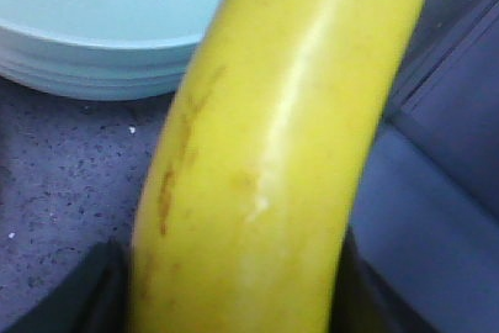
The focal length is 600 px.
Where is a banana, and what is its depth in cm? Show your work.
Location: (269, 132)
Endpoints: (155, 152), (353, 200)
Size in pixels = sqrt((353 - 155)^2 + (200 - 152)^2) = 204 px
Actual size ≈ 3.7 cm
Depth = focal length * actual size / size in pixels = 600 * 3.7 / 204 = 10.9 cm
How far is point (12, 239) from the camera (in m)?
0.258
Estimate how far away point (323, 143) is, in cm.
10.4
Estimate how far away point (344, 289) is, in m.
0.111
